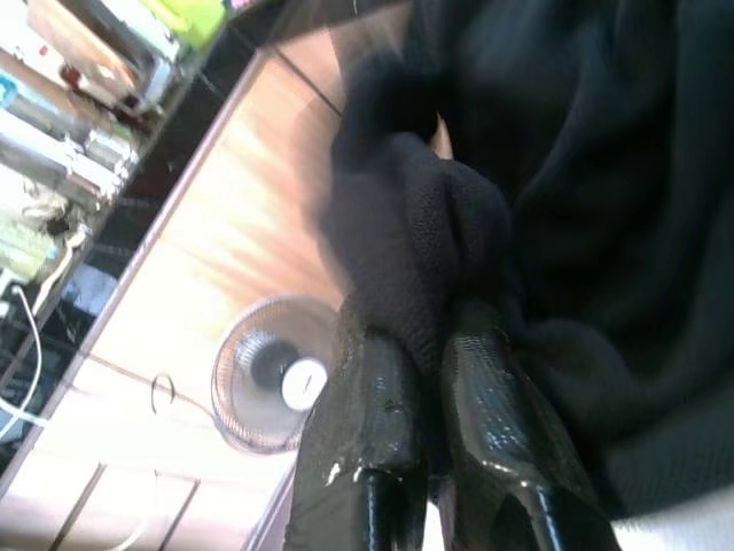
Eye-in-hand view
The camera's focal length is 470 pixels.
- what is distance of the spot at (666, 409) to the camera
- around 0.071 metres
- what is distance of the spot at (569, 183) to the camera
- around 0.100 metres
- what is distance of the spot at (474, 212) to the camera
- around 0.080 metres
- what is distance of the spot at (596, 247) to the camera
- around 0.098 metres
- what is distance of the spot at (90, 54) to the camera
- around 0.862 metres
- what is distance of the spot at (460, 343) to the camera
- around 0.065 metres
